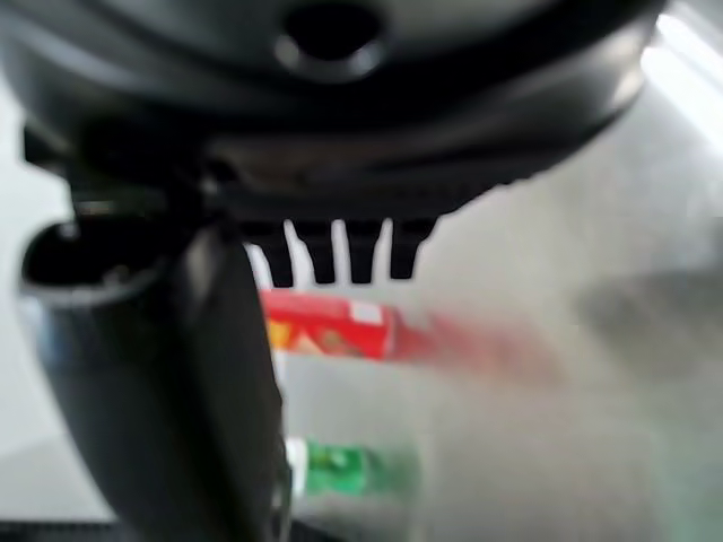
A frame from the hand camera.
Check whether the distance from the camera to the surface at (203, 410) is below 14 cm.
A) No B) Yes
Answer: B) Yes
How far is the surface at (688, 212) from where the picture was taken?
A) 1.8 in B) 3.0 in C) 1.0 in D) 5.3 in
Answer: D) 5.3 in
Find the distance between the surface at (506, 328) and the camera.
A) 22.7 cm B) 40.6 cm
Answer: A) 22.7 cm
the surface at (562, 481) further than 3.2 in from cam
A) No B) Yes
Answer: B) Yes
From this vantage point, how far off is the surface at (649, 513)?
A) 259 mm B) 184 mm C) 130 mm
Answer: C) 130 mm
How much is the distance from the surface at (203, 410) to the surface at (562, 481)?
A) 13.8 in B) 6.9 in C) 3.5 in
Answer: B) 6.9 in
